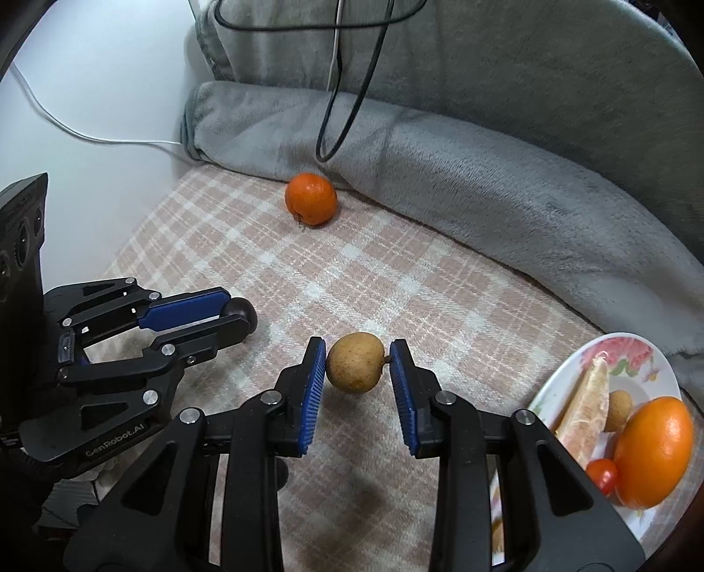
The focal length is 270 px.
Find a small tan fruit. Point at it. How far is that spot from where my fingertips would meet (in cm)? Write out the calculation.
Where the fingertips would meet: at (356, 352), depth ≈ 12.9 cm
Small tan fruit: at (355, 358), depth ≈ 11.2 cm
Forward = object depth − fingertip depth = 11.2 − 12.9 = -1.7 cm
Right of the fingertips ≈ -0.1 cm
Down from the fingertips ≈ -0.2 cm
Distance = √(forward² + right² + down²) = √((-1.7)² + (-0.1)² + (-0.2)²) = 1.7 cm
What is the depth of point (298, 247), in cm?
19.9
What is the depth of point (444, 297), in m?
0.167
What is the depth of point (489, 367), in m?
0.141
